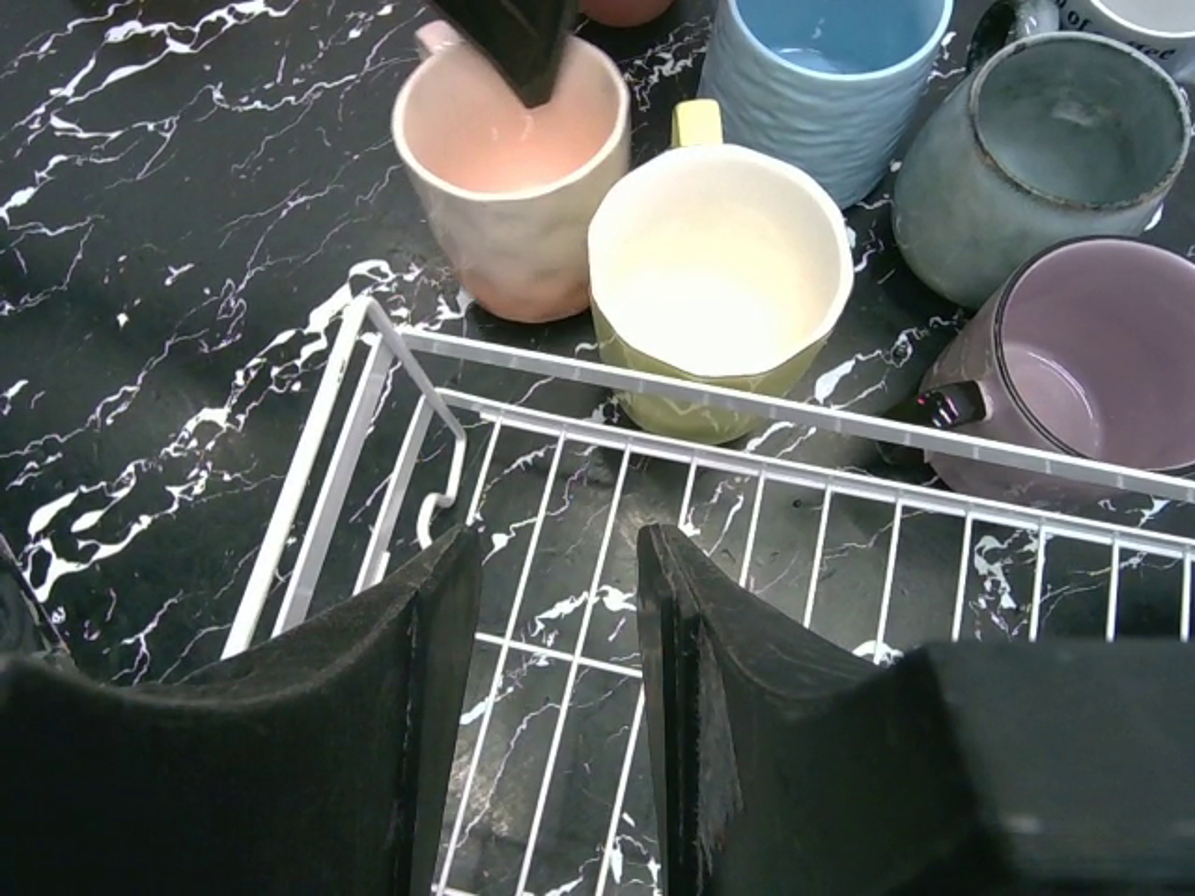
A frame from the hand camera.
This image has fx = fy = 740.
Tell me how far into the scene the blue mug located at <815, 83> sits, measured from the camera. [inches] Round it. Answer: Roughly 11 inches.
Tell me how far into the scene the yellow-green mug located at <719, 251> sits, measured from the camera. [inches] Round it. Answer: Roughly 9 inches.
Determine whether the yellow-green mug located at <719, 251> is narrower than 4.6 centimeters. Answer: No.
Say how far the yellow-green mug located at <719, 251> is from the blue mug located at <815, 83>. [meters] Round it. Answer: Roughly 0.10 meters.
